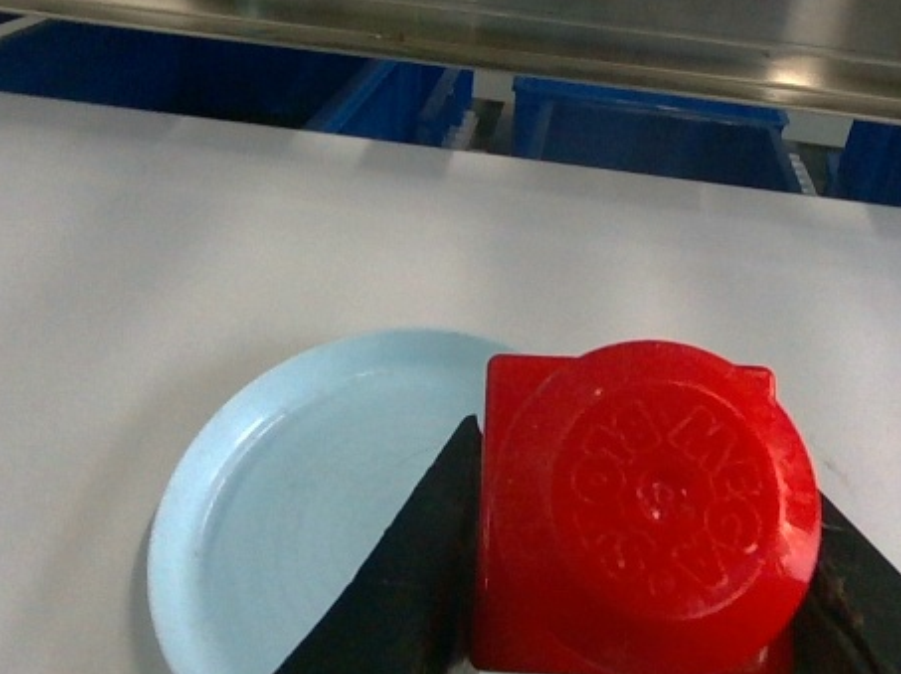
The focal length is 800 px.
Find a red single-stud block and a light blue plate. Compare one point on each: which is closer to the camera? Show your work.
Red single-stud block: at (651, 527), depth ~ 6.7 cm
Light blue plate: at (285, 492), depth ~ 32.2 cm
Depths: 6.7 < 32.2
Closer to the camera: red single-stud block
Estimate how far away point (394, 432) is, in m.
0.347
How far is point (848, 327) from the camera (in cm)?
43.0
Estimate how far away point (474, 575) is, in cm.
7.7
